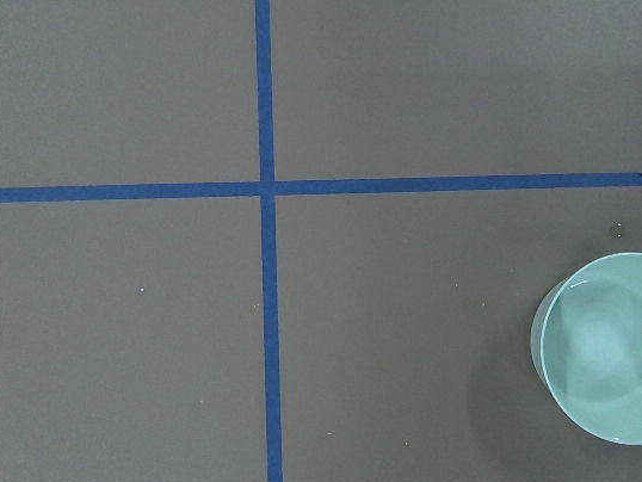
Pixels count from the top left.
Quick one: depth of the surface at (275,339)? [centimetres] 37.7
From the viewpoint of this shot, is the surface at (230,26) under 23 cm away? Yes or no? No
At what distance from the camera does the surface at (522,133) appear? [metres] 0.395
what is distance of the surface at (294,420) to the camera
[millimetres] 375
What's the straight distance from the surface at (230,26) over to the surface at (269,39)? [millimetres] 27
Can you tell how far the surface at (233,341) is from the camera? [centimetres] 37.6
